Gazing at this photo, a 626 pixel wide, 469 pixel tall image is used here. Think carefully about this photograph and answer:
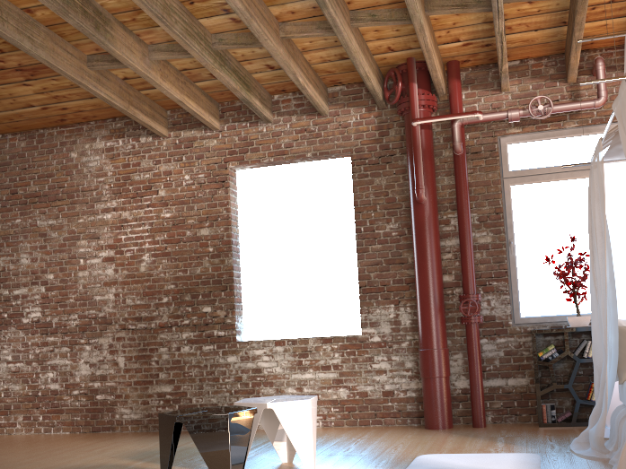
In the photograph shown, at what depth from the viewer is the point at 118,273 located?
331 inches

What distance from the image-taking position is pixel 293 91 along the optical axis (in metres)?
8.06

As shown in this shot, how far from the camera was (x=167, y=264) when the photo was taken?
8.27 meters

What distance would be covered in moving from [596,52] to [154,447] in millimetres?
5364

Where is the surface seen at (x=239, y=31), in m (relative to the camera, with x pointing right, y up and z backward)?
(-0.62, 1.68, -6.62)

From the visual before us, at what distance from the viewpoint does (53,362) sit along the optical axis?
335 inches

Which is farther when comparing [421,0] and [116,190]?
[116,190]

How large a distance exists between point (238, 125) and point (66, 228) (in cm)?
224

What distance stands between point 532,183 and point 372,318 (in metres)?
1.97

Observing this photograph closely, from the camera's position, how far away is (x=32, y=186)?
8.81m

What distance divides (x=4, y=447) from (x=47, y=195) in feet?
9.07

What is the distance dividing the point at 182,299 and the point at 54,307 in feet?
5.00

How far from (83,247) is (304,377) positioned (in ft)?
9.36

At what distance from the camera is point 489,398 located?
729cm

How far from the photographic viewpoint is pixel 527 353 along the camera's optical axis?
7245 mm

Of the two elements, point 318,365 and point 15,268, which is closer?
point 318,365

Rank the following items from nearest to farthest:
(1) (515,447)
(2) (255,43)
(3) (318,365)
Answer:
(1) (515,447) → (2) (255,43) → (3) (318,365)

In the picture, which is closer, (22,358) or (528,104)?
(528,104)

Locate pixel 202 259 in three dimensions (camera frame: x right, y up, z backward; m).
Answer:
(-1.14, -0.26, -8.17)

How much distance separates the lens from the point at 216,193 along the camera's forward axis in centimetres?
821

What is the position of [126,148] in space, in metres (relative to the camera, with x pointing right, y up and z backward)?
(-2.02, 0.93, -8.54)

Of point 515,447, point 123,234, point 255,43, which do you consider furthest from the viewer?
point 123,234

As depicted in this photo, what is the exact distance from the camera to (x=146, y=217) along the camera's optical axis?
839 cm
